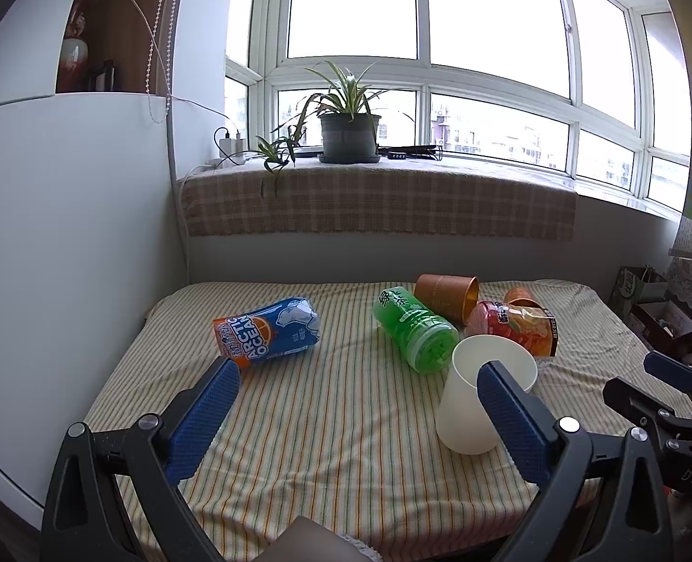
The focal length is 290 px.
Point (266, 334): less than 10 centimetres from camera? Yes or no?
no
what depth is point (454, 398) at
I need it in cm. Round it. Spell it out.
twenty centimetres
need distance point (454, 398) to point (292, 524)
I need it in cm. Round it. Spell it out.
sixteen centimetres
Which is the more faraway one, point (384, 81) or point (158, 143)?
point (384, 81)
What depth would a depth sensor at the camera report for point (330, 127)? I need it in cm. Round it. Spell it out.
fifty-nine centimetres
